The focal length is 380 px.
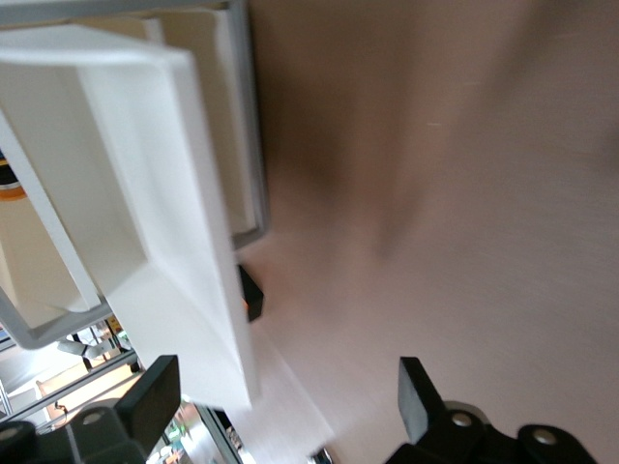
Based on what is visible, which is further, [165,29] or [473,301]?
[165,29]

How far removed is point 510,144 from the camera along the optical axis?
0.709ft

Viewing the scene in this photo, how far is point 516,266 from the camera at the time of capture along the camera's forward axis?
0.242 metres

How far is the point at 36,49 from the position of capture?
20.5cm

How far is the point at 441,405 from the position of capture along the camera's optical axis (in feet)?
0.380

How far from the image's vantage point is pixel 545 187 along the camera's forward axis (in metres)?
0.209

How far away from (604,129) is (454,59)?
3.51 inches

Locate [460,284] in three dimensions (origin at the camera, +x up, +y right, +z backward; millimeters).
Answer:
(-37, 112, -282)

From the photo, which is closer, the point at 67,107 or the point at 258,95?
the point at 67,107

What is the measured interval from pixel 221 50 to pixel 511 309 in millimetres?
343

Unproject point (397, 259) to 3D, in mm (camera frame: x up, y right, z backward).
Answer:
(-20, 73, -326)

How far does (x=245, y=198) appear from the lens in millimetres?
469

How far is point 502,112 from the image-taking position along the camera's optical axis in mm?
213

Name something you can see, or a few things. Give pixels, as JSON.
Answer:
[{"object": "drawer", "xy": [146, 192]}]

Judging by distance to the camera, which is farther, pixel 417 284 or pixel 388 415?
pixel 388 415

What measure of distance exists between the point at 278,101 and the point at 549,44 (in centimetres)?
24.6

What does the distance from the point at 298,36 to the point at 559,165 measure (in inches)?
8.99

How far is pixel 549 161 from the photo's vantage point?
203 mm
